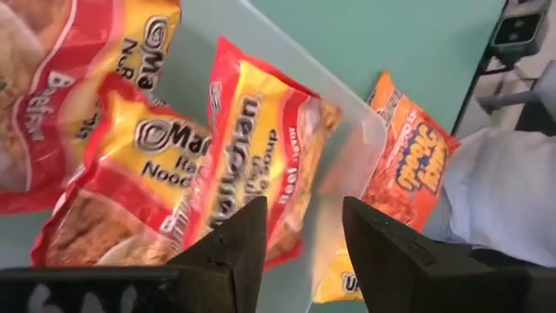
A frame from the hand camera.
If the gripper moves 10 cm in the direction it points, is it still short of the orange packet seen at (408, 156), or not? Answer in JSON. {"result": true}
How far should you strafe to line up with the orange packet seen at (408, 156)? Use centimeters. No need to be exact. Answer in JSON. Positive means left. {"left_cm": -11}
